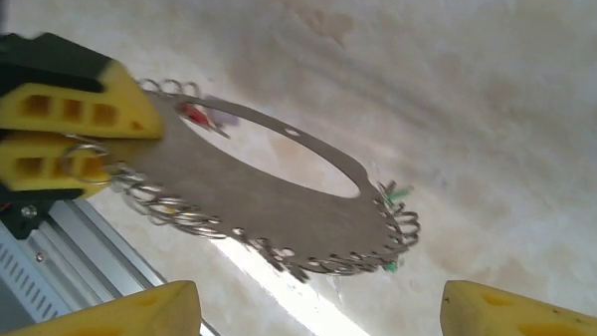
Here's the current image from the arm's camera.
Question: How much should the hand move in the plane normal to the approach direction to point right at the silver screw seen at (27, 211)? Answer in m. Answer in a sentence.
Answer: The sideways and vertical offset from the gripper's axis to the silver screw seen at (27, 211) is 0.307 meters left and 0.162 meters down.

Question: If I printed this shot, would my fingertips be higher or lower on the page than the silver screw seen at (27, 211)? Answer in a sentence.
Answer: The fingertips are lower in the shot.

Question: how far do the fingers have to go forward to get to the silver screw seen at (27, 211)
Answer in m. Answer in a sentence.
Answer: Measured along the approach axis, the fingertips are short of the silver screw seen at (27, 211) by 0.273 meters.

